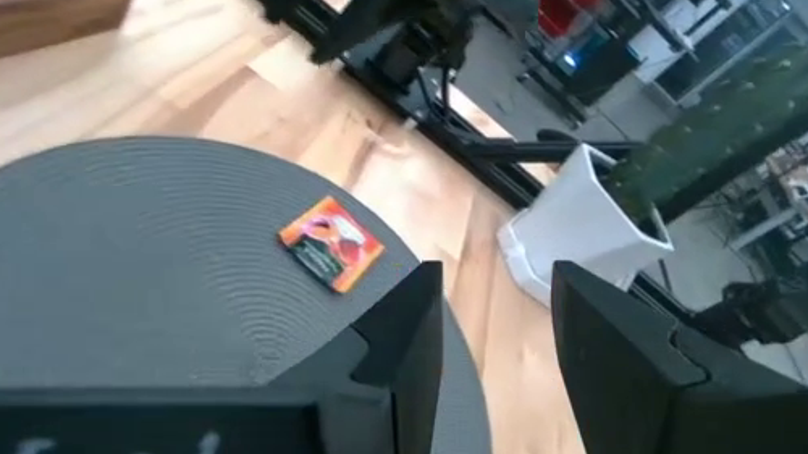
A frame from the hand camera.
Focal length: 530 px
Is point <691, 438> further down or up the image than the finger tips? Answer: down
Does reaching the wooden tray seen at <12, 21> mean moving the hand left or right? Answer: left
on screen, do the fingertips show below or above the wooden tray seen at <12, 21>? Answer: below
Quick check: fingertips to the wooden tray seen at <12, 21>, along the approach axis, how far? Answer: ~9.5in
